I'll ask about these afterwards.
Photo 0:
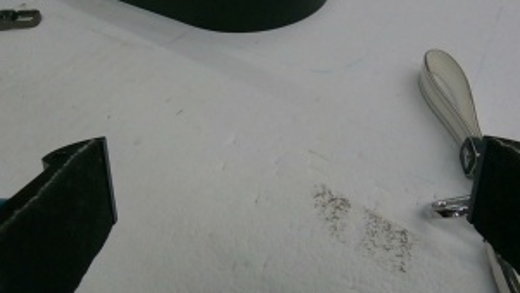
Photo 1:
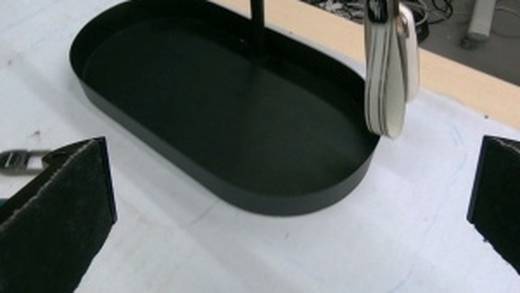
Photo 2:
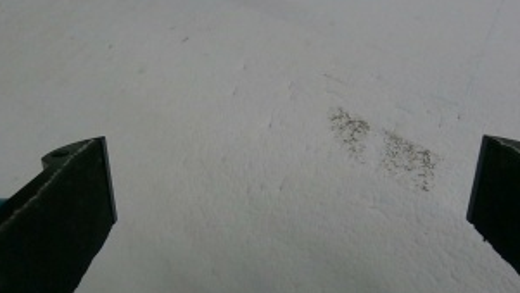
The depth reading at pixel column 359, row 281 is 13 cm.
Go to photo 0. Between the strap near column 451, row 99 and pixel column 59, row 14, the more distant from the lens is pixel column 59, row 14.
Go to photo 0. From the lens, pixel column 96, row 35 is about 29 cm away.
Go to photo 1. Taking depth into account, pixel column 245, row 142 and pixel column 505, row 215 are 23 cm apart.
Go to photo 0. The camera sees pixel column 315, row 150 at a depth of 21 cm.
